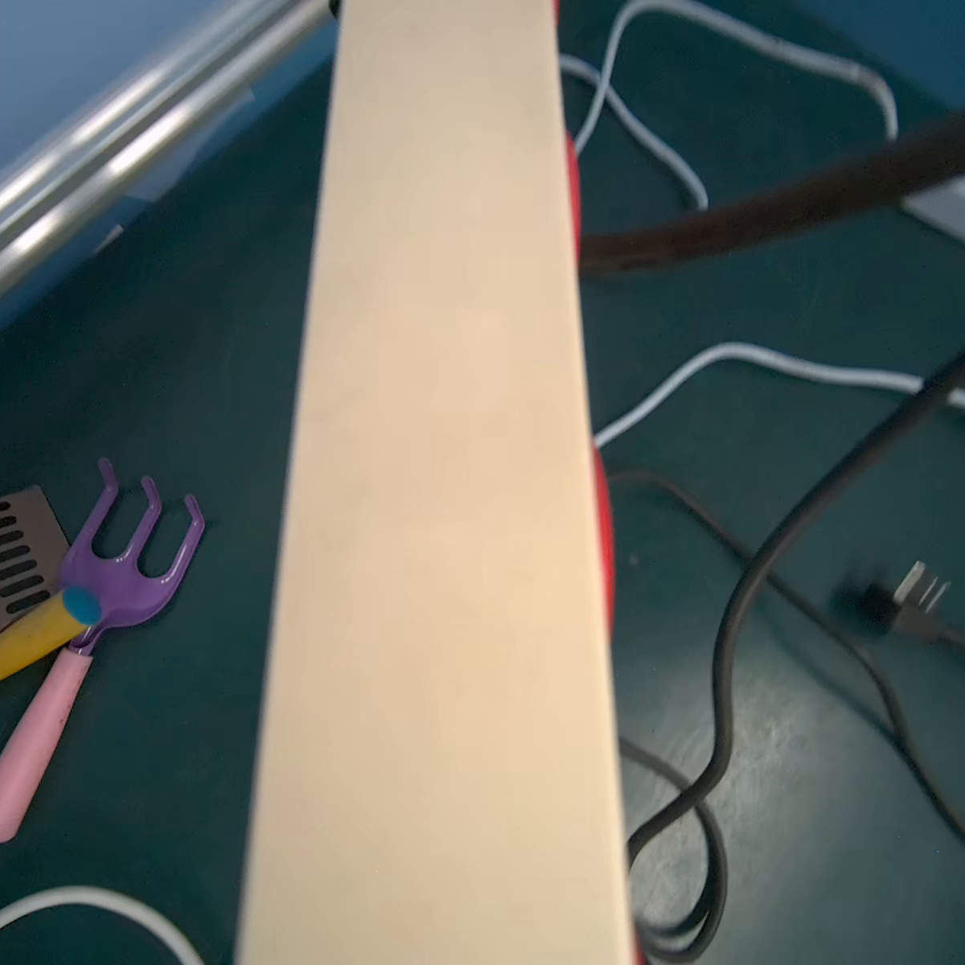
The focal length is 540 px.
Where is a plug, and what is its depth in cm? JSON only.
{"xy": [898, 608], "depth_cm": 34.1}
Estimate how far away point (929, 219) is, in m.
0.417
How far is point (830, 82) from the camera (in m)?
0.449
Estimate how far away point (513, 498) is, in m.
0.048
